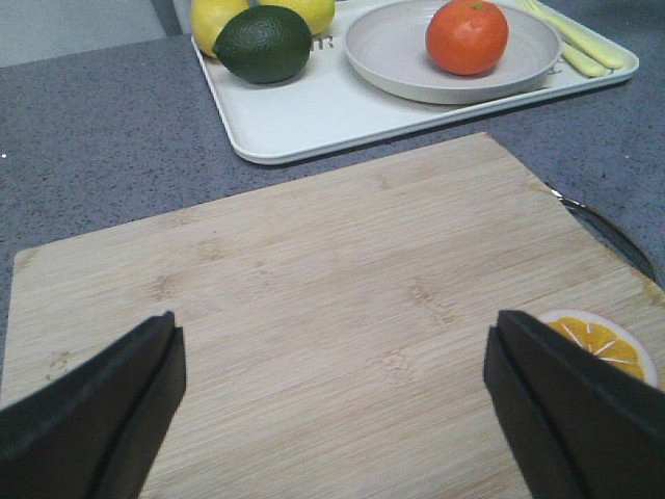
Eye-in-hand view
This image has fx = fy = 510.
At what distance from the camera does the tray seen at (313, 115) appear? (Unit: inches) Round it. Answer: 17 inches
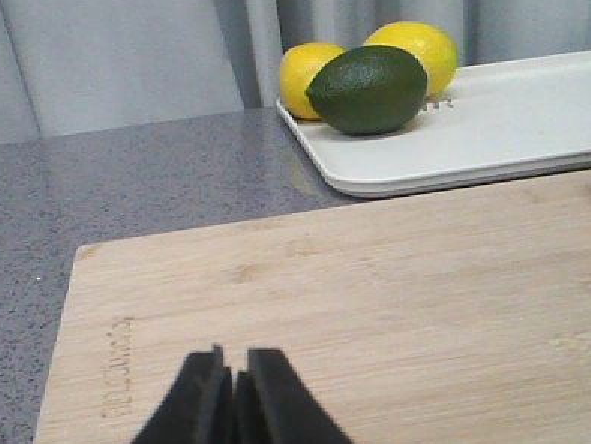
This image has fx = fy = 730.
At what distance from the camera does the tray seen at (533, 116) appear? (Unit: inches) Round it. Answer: 22 inches
